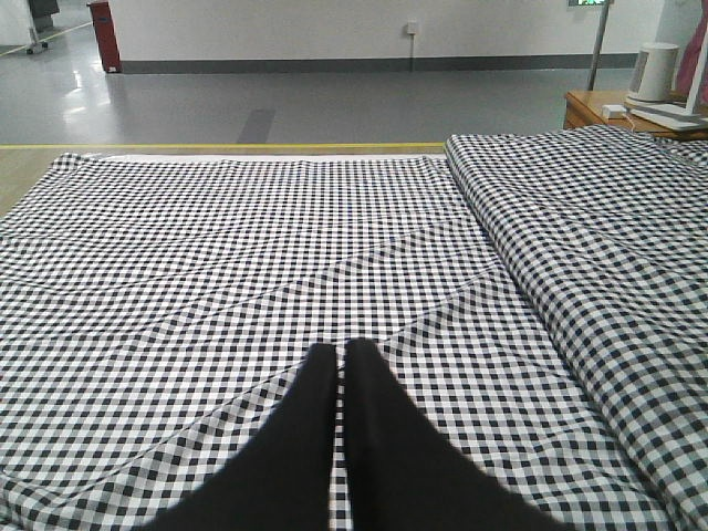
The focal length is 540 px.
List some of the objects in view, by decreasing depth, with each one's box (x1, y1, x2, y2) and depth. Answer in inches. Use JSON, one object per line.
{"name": "white cylindrical object", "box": [627, 42, 679, 103], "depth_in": 70.7}
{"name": "black white checkered tablecloth", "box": [447, 127, 708, 530], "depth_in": 36.7}
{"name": "black white checkered tablecloth", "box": [0, 155, 674, 530], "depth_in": 34.1}

